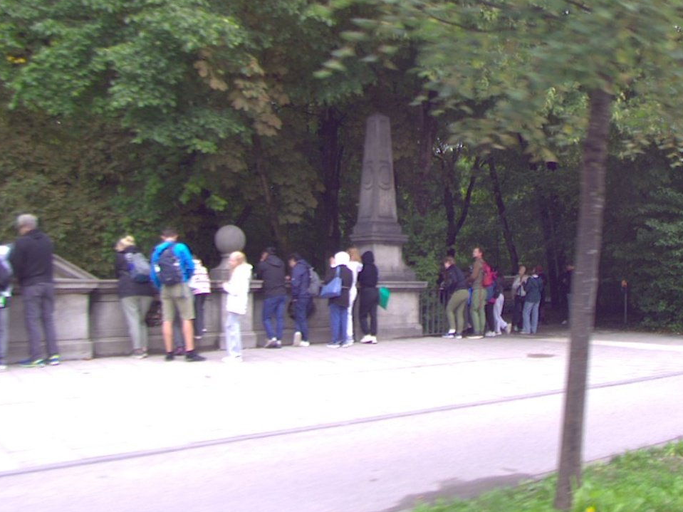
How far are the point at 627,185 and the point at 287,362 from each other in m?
11.5

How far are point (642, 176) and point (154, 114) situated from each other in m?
11.8

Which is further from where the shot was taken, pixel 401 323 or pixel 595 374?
pixel 401 323

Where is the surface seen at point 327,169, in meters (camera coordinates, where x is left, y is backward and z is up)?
(0.31, -17.37, 2.02)

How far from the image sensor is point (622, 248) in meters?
17.3

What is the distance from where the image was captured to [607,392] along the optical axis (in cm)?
705

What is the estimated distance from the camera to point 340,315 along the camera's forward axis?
11890mm

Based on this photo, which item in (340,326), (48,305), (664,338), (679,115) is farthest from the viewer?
(664,338)

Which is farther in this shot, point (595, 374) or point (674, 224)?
point (674, 224)

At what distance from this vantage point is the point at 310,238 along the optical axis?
21.0m

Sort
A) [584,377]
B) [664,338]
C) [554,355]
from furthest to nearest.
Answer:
1. [664,338]
2. [554,355]
3. [584,377]

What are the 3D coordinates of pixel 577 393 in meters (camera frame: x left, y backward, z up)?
(-2.41, -6.93, -1.35)

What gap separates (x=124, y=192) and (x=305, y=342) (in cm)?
704

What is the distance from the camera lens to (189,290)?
1027 cm

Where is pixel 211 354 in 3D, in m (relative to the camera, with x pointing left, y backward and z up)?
(1.86, -10.50, -1.39)

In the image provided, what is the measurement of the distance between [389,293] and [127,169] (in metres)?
7.79

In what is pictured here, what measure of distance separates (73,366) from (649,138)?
24.9 feet

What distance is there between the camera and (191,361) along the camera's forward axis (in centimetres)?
988

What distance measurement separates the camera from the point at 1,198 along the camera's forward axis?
15174 millimetres

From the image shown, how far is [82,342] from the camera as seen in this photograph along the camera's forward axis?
1021 centimetres

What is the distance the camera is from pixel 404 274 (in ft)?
43.7

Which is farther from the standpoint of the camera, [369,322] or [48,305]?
[369,322]

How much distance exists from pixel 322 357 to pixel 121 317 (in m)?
2.95
